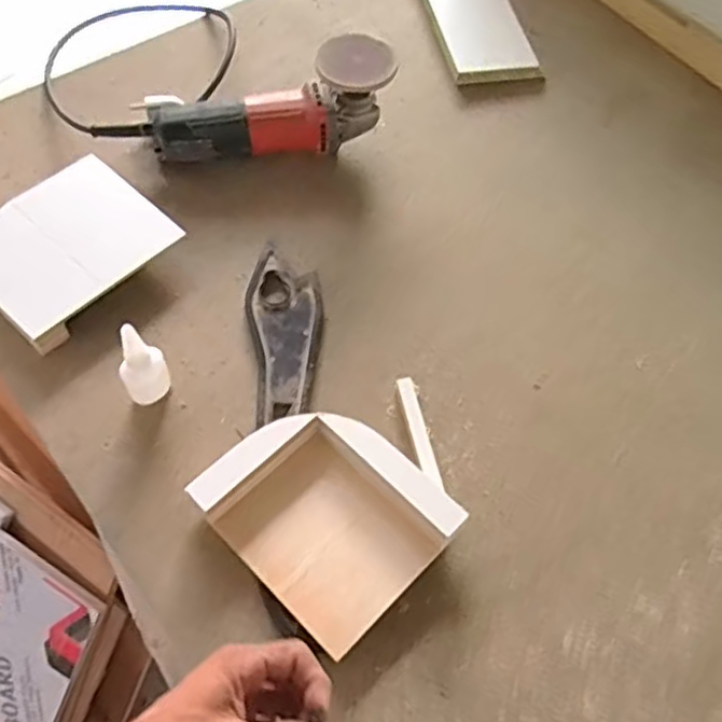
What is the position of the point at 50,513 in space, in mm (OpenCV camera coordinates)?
(-426, 209, 995)

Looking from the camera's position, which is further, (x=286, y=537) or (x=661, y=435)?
(x=661, y=435)

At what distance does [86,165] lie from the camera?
733 millimetres

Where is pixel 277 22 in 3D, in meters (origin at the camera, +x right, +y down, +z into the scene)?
(-0.104, -0.423, 0.904)

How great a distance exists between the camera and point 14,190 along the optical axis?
2.464 ft

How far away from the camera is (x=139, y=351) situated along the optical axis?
59.8 centimetres

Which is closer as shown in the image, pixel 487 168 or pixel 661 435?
pixel 661 435

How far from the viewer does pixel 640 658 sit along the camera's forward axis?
0.580 metres

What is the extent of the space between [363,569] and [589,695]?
199 millimetres

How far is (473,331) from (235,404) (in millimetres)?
242

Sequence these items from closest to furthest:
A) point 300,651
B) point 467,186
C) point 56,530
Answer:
point 300,651, point 467,186, point 56,530

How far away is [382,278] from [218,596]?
0.342 metres

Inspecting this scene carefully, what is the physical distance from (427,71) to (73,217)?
0.453 m

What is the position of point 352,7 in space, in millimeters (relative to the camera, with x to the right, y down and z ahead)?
(-10, -454, 930)

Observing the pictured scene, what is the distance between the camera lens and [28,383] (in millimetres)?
664

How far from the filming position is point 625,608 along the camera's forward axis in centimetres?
59.8

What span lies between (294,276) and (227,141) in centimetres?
16.6

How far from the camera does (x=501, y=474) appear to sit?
65.1 centimetres

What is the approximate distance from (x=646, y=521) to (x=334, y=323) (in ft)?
1.101

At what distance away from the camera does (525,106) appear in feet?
2.861

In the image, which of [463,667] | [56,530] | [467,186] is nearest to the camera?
[463,667]

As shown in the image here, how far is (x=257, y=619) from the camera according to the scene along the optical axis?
1.859 feet

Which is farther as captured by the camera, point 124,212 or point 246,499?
point 124,212
